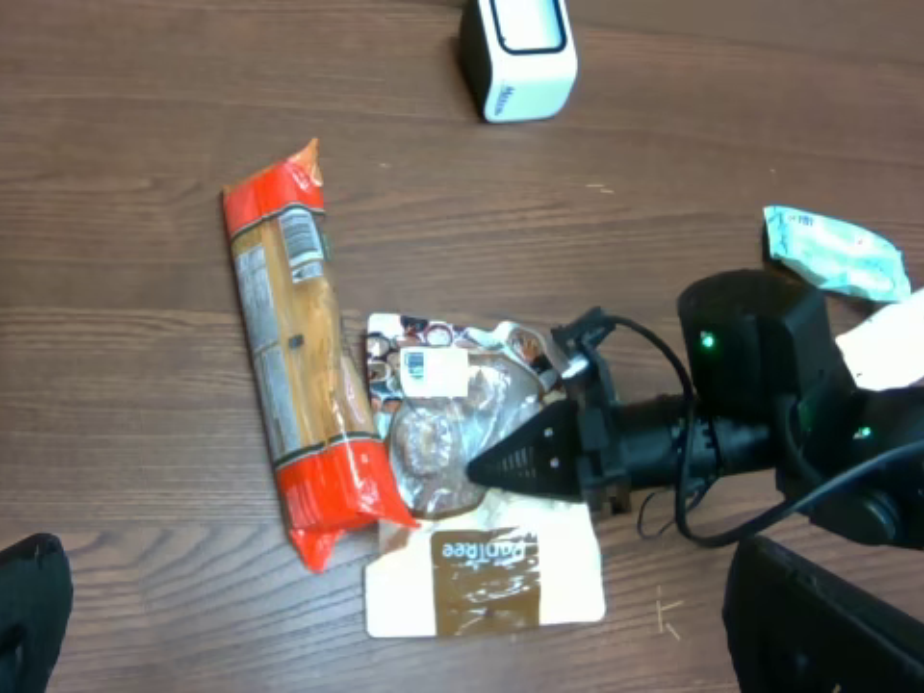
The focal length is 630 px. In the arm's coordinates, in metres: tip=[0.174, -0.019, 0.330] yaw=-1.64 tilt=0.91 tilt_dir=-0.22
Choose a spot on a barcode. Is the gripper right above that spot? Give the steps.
Barcode: at (301, 237)
Where the gripper would land: (279, 621)
Offset right in the image ≈ -0.008 m (measured parallel to the ground, though from here the point appears right of the landing spot)
Offset up in the image ≈ 0.253 m
Image right, in the arm's axes = (cos(yaw), sin(yaw)) = (cos(-1.64), sin(-1.64)) = (-0.069, -0.998)
Image up, in the arm's axes = (-sin(yaw), cos(yaw)) = (0.998, -0.069)
Move = offset right × image right + offset up × image up = -0.008 × (-0.069, -0.998) + 0.253 × (0.998, -0.069) = (0.253, -0.009) m
Goal = tip + move = (0.174, -0.019) + (0.253, -0.009) = (0.427, -0.028) m
Length of the move = √(0.253² + (-0.009)²) = 0.253 m
Lined up (within 0.02 m)? 0.253 ≥ 0.02, so no
